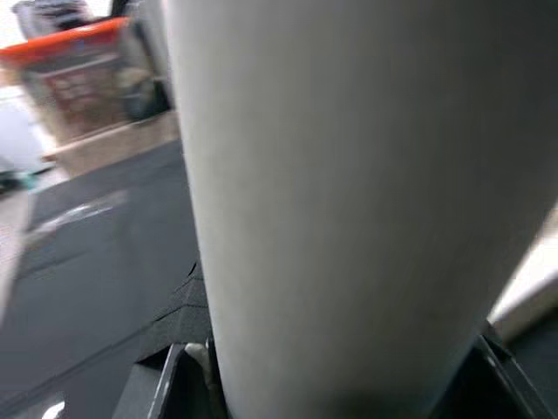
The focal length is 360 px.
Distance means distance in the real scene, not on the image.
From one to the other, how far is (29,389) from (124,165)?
0.54 metres

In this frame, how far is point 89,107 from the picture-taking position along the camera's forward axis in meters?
1.07

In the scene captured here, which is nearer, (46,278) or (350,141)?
(350,141)

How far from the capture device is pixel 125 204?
0.59 m

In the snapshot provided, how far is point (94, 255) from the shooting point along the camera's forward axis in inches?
19.00

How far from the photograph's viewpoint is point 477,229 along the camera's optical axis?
47 mm

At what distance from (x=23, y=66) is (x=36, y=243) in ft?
2.28

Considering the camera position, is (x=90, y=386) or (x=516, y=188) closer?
(x=516, y=188)

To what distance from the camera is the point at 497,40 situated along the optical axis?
3.6 centimetres

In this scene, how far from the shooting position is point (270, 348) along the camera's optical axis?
6.0 centimetres

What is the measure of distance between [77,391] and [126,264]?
168 millimetres

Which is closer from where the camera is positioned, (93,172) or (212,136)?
(212,136)

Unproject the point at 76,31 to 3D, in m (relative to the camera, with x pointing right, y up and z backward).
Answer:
(-0.586, 0.504, -0.993)

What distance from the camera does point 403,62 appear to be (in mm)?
37

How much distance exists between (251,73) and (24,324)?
481mm

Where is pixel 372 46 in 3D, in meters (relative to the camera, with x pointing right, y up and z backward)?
(0.009, 0.017, -0.037)

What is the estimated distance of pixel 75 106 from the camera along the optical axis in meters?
1.05
